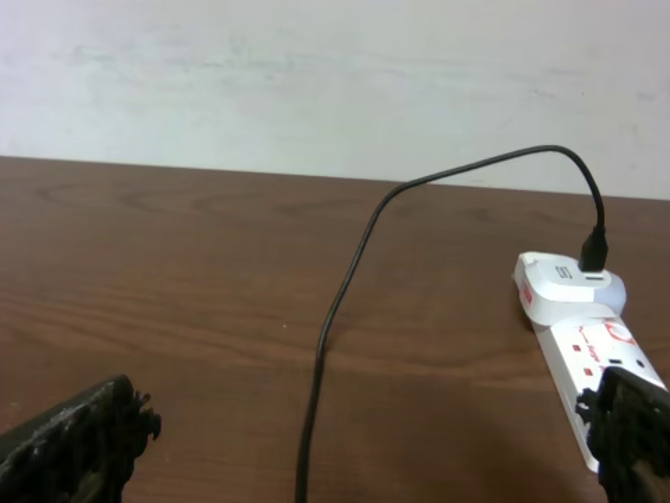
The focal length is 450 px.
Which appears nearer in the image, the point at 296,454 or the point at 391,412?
the point at 296,454

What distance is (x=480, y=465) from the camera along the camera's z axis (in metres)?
0.254

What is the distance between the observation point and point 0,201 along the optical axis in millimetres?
560

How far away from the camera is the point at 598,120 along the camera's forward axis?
1.770 feet

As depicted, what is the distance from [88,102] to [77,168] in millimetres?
98

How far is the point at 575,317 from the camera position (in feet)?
1.038

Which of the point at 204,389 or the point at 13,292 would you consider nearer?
the point at 204,389

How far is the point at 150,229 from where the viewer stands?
0.497m

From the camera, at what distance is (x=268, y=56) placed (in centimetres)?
55.0

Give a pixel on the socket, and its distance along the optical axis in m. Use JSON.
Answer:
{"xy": [585, 324], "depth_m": 0.311}

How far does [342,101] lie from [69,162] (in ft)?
1.344

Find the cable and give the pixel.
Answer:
(337, 302)

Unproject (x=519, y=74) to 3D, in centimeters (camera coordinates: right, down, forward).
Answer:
(22.0, -21.0, 52.4)

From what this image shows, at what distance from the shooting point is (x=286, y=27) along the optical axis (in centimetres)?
53.1

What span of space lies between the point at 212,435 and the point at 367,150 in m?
0.417

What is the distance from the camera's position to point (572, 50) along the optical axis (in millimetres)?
504

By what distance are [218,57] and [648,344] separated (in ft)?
1.769

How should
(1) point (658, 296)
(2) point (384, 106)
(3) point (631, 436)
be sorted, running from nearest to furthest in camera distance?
(3) point (631, 436) → (1) point (658, 296) → (2) point (384, 106)

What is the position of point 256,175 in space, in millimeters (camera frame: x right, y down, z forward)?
(-106, -103, 618)
